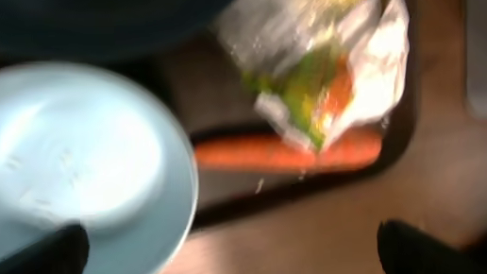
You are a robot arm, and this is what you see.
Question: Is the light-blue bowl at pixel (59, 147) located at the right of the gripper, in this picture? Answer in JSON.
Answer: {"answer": false}

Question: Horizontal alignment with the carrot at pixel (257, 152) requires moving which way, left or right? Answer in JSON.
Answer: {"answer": "right"}

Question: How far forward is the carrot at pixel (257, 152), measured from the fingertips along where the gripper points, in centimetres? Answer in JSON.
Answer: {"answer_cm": 9.5}

